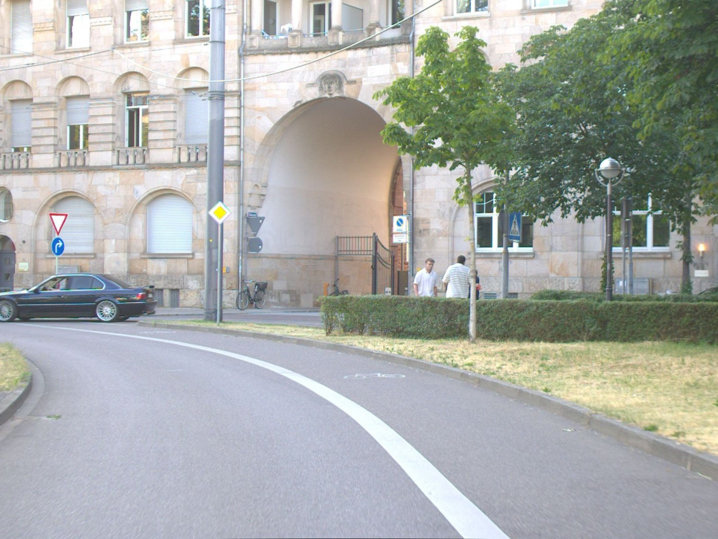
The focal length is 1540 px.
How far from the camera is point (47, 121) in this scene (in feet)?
209

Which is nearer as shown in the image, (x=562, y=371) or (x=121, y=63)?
(x=562, y=371)

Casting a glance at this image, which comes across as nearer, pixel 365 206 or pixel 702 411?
pixel 702 411

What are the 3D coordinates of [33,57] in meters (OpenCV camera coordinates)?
(-13.57, -8.74, 63.87)

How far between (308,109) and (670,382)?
124ft

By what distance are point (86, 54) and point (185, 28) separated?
5.44 metres

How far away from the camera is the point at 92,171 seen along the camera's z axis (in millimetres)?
61712

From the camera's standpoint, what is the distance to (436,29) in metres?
54.2

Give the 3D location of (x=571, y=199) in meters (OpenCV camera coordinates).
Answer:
(4.66, -1.53, 33.73)

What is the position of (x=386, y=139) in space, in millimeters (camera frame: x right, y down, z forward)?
(1121, -5321, 63110)

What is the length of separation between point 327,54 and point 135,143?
8989 millimetres

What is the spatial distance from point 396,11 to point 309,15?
217 inches

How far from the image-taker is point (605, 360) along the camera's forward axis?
2668cm

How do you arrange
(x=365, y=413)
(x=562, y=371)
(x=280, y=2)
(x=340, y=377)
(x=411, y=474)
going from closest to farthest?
1. (x=411, y=474)
2. (x=365, y=413)
3. (x=562, y=371)
4. (x=340, y=377)
5. (x=280, y=2)

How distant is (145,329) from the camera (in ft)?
142

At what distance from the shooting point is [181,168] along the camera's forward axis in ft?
195

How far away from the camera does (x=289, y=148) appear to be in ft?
190

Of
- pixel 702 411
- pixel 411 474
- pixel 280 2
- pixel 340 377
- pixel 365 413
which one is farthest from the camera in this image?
pixel 280 2

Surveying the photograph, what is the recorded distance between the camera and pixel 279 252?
5898 cm

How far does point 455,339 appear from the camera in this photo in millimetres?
28940

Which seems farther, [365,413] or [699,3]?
[699,3]

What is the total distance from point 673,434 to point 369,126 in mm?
46874

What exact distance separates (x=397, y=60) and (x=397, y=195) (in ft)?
40.2
